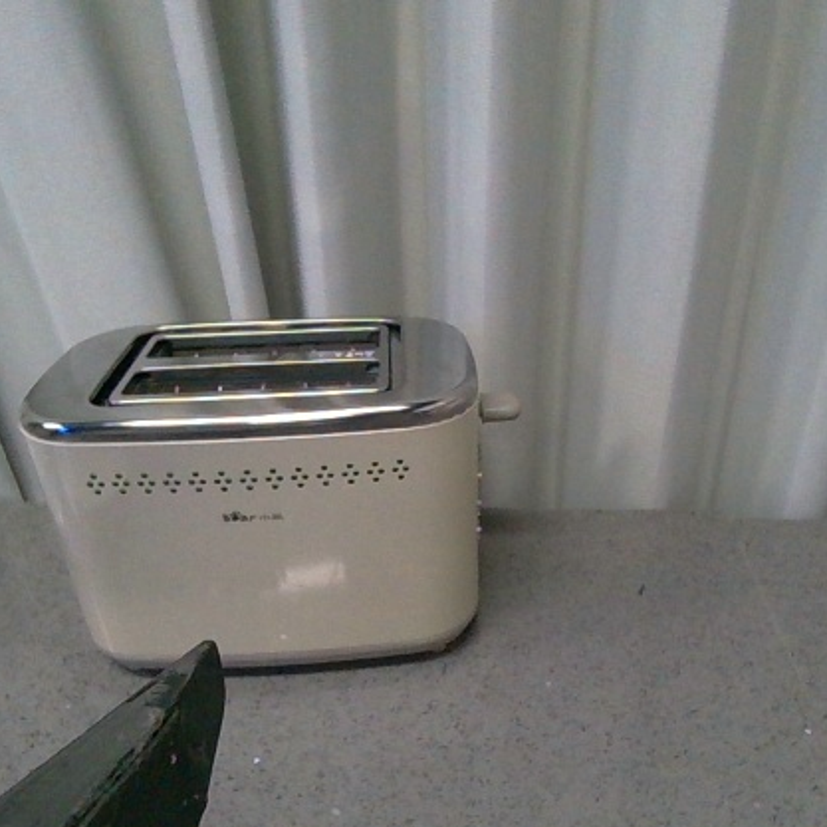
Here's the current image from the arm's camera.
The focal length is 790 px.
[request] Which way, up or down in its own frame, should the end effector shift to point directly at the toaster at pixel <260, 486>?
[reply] down
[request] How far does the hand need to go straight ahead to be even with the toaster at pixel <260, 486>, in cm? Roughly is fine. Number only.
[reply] 29
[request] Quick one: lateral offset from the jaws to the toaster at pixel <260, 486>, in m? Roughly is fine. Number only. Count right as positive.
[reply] -0.12
